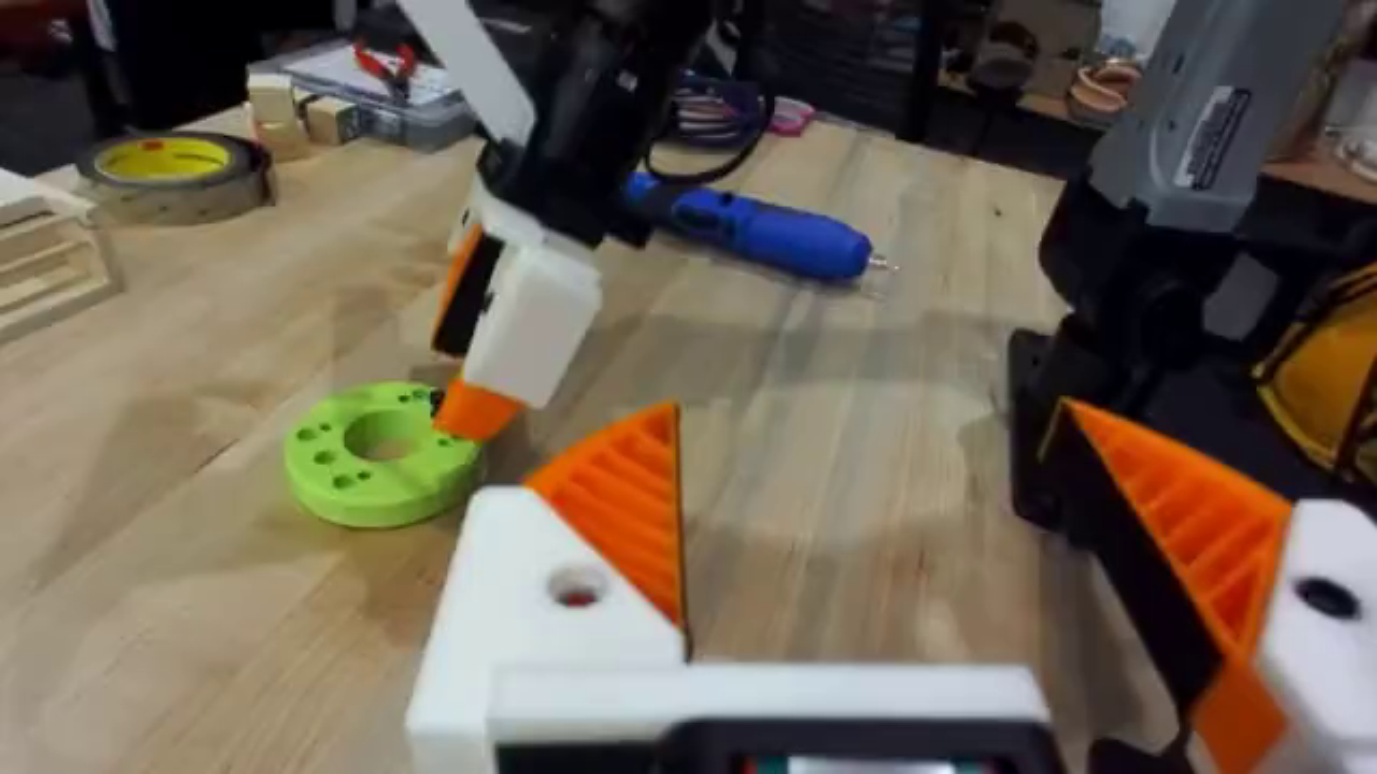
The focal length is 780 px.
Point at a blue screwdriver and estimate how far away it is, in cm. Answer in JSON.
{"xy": [801, 244], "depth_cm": 57.7}
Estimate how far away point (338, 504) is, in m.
0.34
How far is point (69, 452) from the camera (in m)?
0.36
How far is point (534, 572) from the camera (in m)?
0.13
